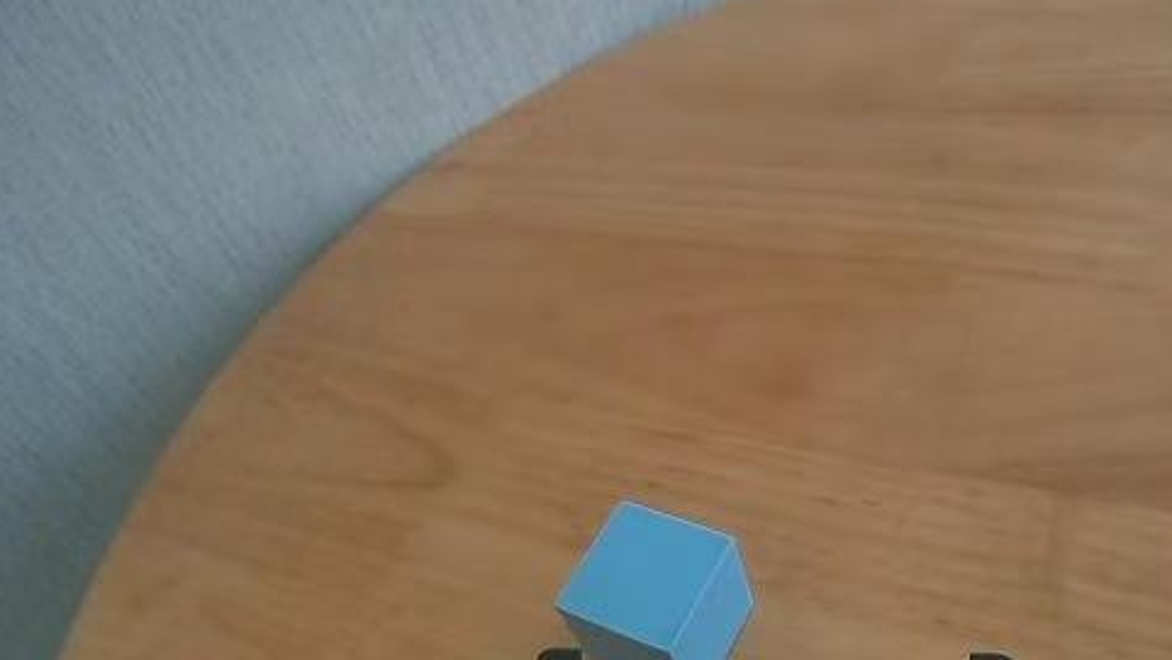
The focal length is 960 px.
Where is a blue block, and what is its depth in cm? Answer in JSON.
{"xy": [659, 600], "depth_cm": 20.5}
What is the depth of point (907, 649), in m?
0.220
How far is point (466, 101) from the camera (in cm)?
39.4
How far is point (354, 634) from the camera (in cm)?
25.2
